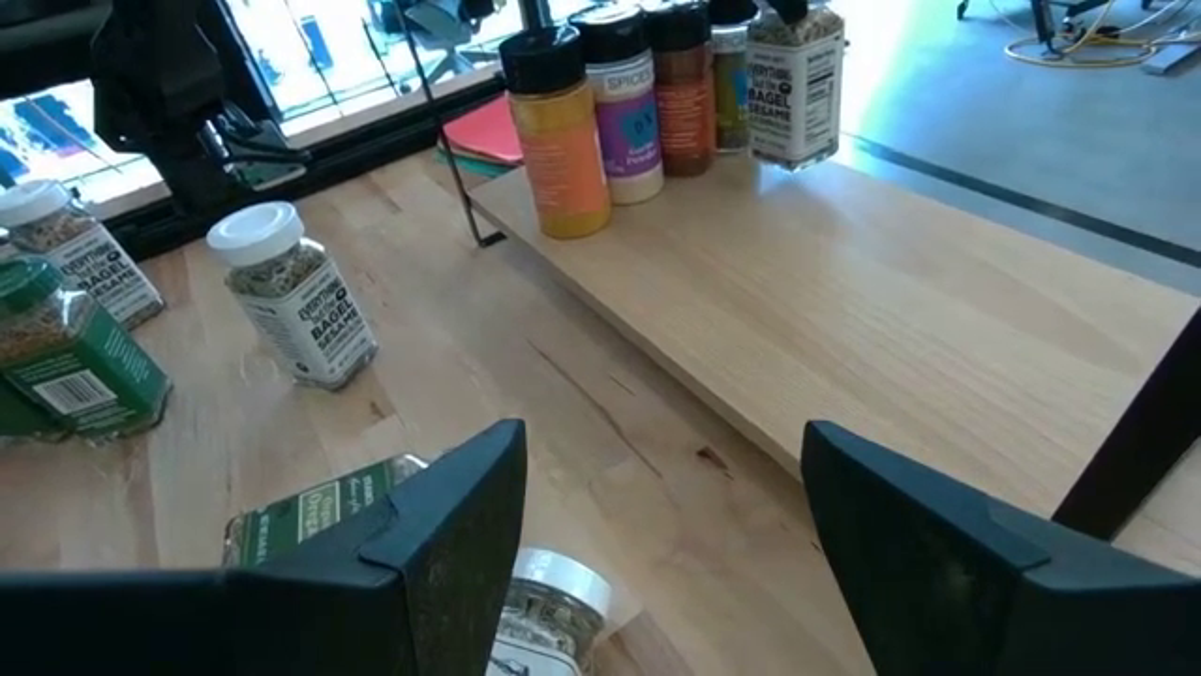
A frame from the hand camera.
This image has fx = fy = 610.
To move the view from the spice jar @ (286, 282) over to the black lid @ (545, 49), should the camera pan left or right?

right

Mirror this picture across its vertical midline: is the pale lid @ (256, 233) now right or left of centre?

right

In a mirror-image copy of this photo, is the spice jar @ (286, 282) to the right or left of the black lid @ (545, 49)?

right

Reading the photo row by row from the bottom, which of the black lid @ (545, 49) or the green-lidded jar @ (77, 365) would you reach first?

the green-lidded jar

